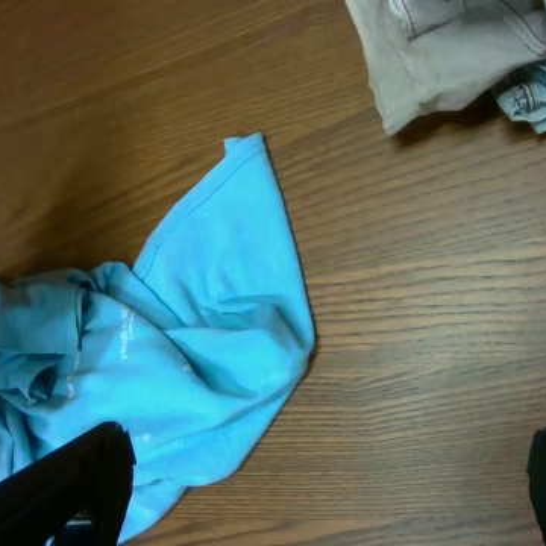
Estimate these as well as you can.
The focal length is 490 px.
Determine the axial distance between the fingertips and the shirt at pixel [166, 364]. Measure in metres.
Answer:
0.212 metres
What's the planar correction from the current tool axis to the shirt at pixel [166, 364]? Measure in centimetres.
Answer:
left by 11.5 centimetres, down by 13.1 centimetres
